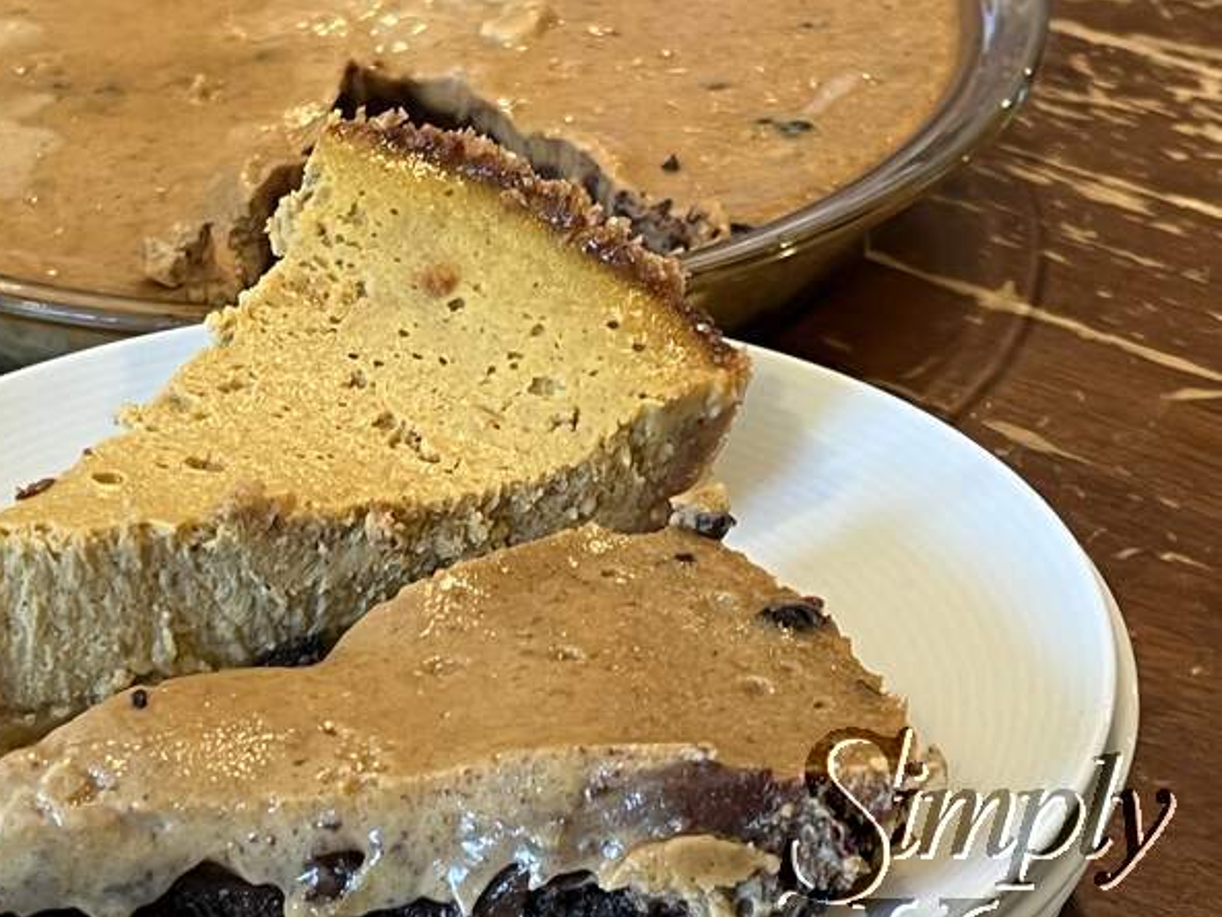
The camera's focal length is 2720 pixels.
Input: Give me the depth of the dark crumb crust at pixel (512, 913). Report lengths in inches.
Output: 12 inches
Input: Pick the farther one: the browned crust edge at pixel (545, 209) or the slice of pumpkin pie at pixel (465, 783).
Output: the browned crust edge
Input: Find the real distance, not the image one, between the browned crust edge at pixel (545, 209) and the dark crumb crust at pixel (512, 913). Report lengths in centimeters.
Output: 14 centimeters
